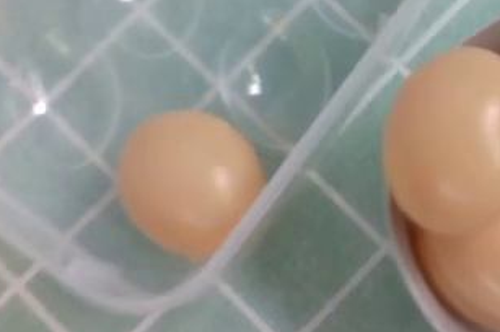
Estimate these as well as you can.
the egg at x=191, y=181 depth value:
11 inches
